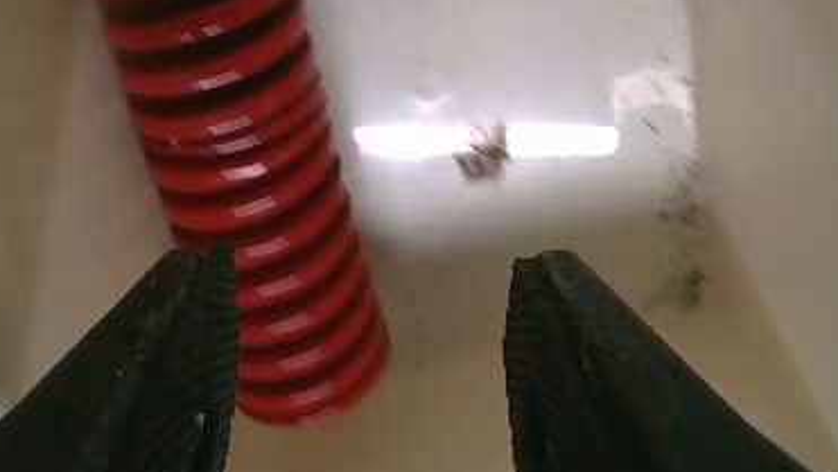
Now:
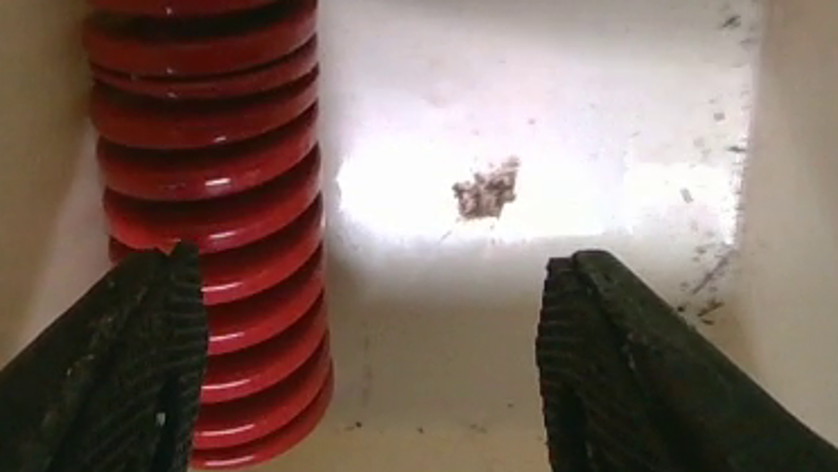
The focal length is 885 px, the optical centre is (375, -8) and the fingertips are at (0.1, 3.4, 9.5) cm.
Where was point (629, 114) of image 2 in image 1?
[588, 70]
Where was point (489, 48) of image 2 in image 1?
[463, 40]
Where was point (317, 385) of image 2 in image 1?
[375, 345]
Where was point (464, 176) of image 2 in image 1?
[463, 148]
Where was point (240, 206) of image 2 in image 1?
[283, 224]
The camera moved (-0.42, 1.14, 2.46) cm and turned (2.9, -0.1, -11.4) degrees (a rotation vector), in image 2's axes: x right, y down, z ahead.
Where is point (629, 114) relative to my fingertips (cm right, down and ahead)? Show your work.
Match in image 1: (588, 70)
Lens distortion: small
With the camera's turn undone = (588, 70) rotated by (-2.9, 0.1, 11.4) degrees = (567, 156)
Disparity in x = 567 - 629 = -62 px
Pixels from centre = 567 - 375 = 192 px
Depth = (focal length * move right - pixels from centre * move ahead) / disparity = (885 * (-0.42) - 192 * 2.46) / (-62) = (-371.7 - 472.32) / (-62) = -844.02 / (-62) = 13.6 cm
Right of the camera = (x - centre x) * depth / focal length = (629 - 375) * 13.6 / 885 = 3.9 cm
Down from the camera = (y - centre y) * depth / focal length = (114 - (-8)) * 13.6 / 885 = 1.9 cm
Offset = (right, down, depth) - fingertips = (3.9, 1.9, 13.6) - (0.1, 3.4, 9.5) = (3.8, -1.5, 4.1) cm
Would closing now pinch that exact spot? no
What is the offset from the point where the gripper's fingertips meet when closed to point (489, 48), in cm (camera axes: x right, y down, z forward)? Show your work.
Match in image 1: (463, 40)
Lens distortion: small
With the camera's turn undone = (463, 40) rotated by (-2.9, 0.1, 11.4) degrees = (449, 102)
Disparity in y = 102 - 48 = 54 px
Pixels from centre = 102 - (-8) = 110 px
Depth = (focal length * move down - pixels from centre * move ahead) / disparity = (885 * 1.14 - 110 * 2.46) / 54 = (1008.9 - 270.6) / 54 = 738.3 / 54 = 13.7 cm
Right of the camera = (x - centre x) * depth / focal length = (489 - 375) * 13.7 / 885 = 1.8 cm
Down from the camera = (y - centre y) * depth / focal length = (48 - (-8)) * 13.7 / 885 = 0.9 cm
Offset = (right, down, depth) - fingertips = (1.8, 0.9, 13.7) - (0.1, 3.4, 9.5) = (1.7, -2.5, 4.2) cm
Would closing now pinch that exact spot? no
